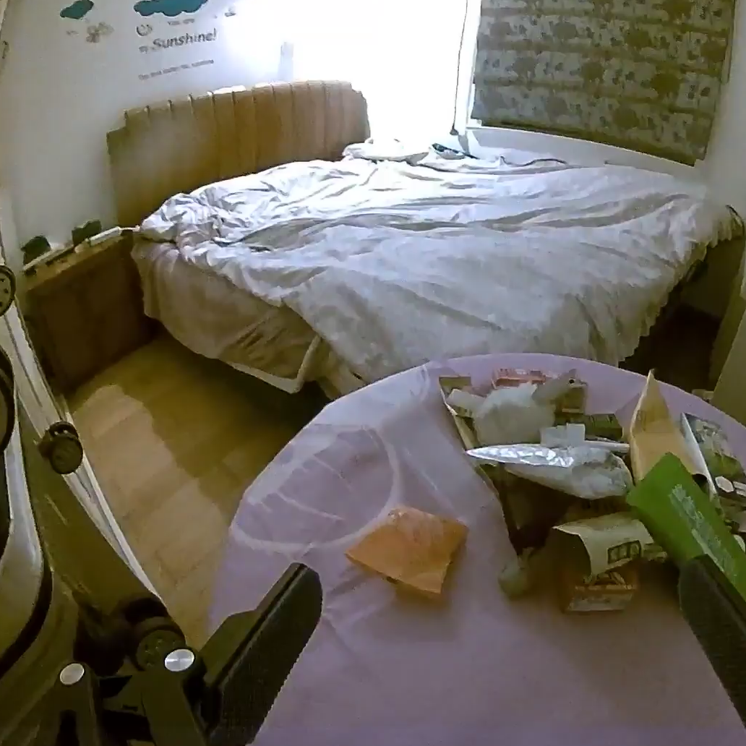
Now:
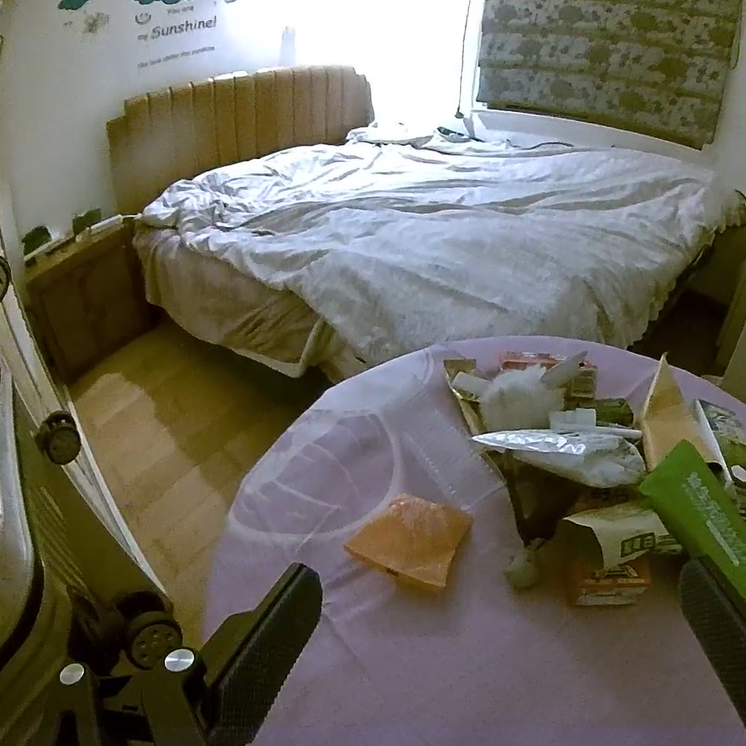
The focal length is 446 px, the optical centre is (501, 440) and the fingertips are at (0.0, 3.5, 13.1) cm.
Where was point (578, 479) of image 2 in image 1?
[567, 490]
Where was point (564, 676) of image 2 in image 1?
[560, 680]
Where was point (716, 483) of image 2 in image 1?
[700, 494]
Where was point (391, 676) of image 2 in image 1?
[391, 679]
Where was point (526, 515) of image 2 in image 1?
[518, 525]
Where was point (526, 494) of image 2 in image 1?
[518, 505]
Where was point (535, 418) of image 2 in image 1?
[527, 432]
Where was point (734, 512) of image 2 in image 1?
[719, 522]
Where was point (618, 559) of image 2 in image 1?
[605, 566]
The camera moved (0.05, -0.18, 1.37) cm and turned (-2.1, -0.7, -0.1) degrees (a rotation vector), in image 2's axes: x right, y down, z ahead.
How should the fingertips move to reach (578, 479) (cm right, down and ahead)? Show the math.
Same point in image 1: (567, 490)
Lens distortion: small
Without the rotation = (567, 490) rotated by (2.1, 0.7, 0.1) degrees = (572, 474)
Disparity in x = 572 − 578 = -6 px, too small to triangulate
Depth ≈ 27.6 cm
Right of the camera = (x − centre x) × depth / focal length = (578 − 501) × 27.6 / 446 = 4.8 cm
Down from the camera = (y − centre y) × depth / focal length = (479 − 440) × 27.6 / 446 = 2.4 cm
Offset = (right, down, depth) − fingertips = (4.8, 2.4, 27.6) − (0.0, 3.5, 13.1) = (4.8, -1.1, 14.5) cm
Between the fingers? no
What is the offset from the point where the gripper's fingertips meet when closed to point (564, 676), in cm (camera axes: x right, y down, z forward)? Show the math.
Same point in image 1: (560, 680)
Lens distortion: noticeable, but triangulation still works here
Without the rotation = (560, 680) rotated by (2.1, 0.7, 0.1) degrees = (564, 660)
Disparity in y = 660 − 676 = -16 px
Pixels from centre = 660 − 440 = 220 px
Depth = (focal length × move down − pixels from centre × move ahead) / disparity = (446 × (-0.18) − 220 × 1.37) / (-16) = (-80.28 − 301.4) / (-16) = -381.68 / (-16) = 23.9 cm
Right of the camera ≈ 3.8 cm
Down from the camera ≈ 14.2 cm
Offset = (right, down, depth) − fingertips = (3.8, 14.2, 23.9) − (0.0, 3.5, 13.1) = (3.8, 10.7, 10.8) cm
Between the fingers? no
